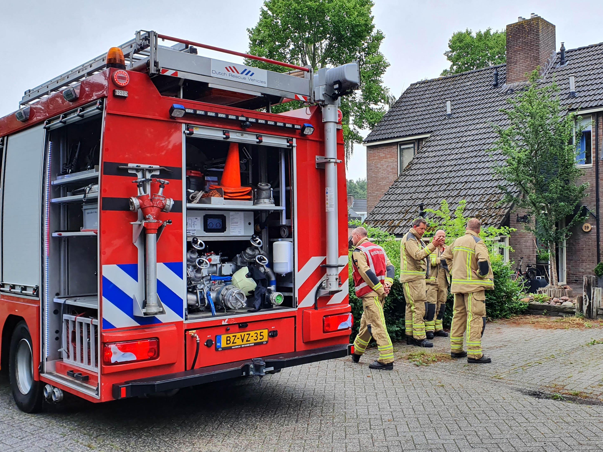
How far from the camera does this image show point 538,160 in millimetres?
14865

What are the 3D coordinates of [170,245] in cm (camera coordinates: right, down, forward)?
(-105, 16, 499)

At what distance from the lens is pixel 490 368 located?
24.3ft

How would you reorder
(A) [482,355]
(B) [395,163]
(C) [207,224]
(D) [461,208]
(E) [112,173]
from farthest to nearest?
(B) [395,163] > (D) [461,208] > (A) [482,355] > (C) [207,224] > (E) [112,173]

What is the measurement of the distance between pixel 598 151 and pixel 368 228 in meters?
9.14

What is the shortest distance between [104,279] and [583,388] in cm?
494

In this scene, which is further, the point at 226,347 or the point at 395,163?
the point at 395,163

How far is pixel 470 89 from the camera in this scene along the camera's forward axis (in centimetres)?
2263

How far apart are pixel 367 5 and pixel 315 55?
11.0ft

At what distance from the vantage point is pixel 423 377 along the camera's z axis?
7.07m

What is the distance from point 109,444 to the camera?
4924 mm

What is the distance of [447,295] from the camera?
32.8ft

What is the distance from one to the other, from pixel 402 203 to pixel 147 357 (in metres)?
15.5

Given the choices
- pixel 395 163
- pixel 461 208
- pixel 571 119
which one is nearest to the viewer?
pixel 461 208

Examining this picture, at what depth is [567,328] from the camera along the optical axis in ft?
33.3

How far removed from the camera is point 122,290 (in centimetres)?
474

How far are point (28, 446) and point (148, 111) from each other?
281 cm

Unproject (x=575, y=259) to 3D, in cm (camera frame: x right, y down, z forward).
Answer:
(807, 100, 1788)

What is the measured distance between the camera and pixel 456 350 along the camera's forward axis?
26.2 feet

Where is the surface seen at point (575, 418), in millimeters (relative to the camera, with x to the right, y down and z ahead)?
(2435, 1706, 5389)

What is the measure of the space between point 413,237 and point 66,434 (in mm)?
5286

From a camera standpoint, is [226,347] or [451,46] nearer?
[226,347]

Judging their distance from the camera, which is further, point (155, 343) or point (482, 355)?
point (482, 355)
